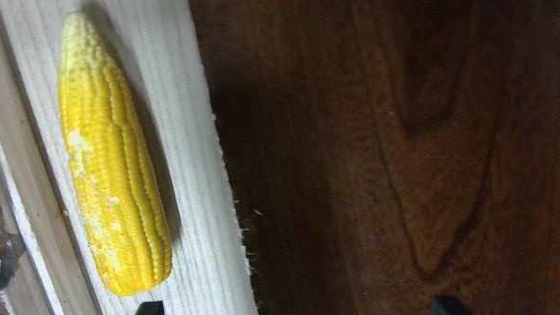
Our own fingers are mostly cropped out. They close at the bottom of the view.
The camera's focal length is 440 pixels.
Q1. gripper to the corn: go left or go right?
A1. Left

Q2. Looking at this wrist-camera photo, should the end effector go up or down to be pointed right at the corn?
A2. Up

